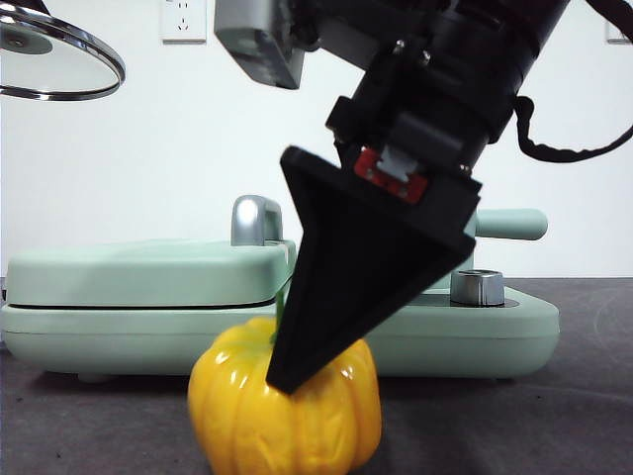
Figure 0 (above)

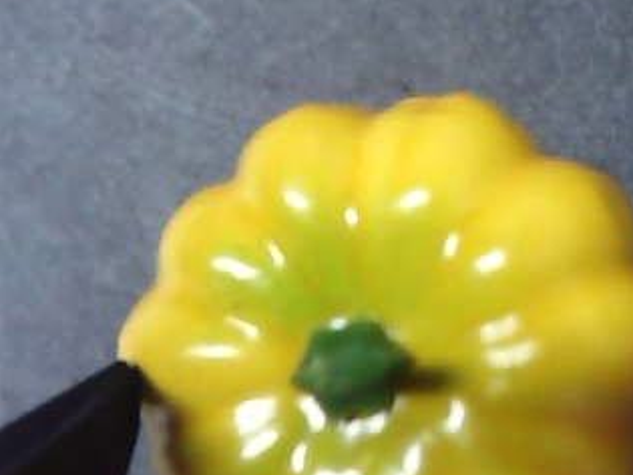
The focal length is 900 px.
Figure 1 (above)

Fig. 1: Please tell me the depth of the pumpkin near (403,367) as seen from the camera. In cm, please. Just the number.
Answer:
10.3
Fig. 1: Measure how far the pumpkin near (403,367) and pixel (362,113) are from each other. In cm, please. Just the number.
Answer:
3.7
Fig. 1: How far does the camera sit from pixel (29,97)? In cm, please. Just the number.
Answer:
18.4
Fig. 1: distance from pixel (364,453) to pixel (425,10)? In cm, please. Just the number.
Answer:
9.9
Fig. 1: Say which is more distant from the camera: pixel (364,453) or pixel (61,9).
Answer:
pixel (61,9)
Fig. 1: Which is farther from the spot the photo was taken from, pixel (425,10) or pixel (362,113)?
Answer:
pixel (425,10)
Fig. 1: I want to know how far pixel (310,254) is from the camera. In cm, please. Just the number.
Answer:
11.2
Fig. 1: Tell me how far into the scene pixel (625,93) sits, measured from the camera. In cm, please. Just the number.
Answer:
16.9
